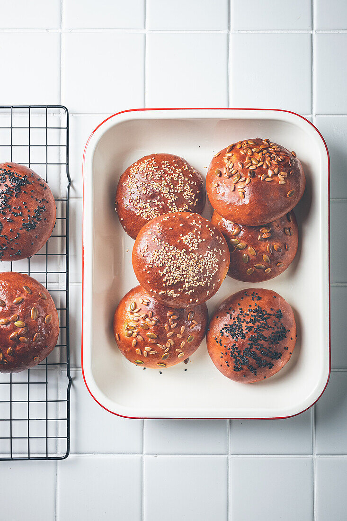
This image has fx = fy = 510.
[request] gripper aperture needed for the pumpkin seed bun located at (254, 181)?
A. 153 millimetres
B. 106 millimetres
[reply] B
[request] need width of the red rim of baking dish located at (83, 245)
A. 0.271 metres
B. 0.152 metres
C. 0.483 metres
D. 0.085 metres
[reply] A
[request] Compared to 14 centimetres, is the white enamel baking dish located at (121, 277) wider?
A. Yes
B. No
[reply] A
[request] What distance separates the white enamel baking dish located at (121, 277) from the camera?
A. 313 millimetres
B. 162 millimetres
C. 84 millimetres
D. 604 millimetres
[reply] D
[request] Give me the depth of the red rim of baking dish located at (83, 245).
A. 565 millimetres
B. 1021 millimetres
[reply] A
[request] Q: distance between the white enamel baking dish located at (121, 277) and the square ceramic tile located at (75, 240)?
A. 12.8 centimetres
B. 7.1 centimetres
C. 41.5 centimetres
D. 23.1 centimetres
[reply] B
